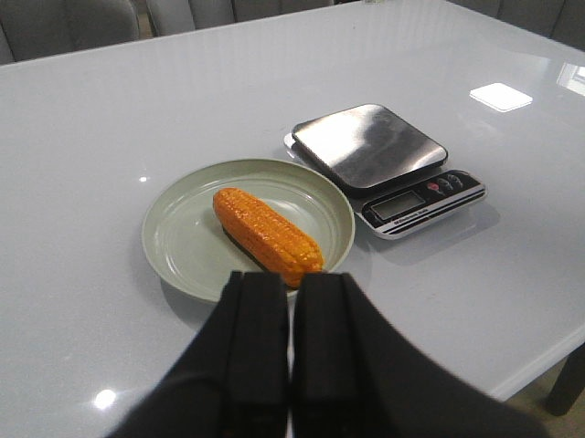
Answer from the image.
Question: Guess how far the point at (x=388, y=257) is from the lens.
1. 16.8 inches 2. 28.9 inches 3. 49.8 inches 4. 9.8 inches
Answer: 1. 16.8 inches

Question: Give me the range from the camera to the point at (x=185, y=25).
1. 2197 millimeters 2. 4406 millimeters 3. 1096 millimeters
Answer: 3. 1096 millimeters

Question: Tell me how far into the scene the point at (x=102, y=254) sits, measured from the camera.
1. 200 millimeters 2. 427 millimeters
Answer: 2. 427 millimeters

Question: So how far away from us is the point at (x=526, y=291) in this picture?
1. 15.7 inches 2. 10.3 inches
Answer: 1. 15.7 inches

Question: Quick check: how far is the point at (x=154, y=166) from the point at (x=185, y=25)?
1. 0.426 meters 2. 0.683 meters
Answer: 2. 0.683 meters

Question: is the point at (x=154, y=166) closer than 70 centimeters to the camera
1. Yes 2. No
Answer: 1. Yes

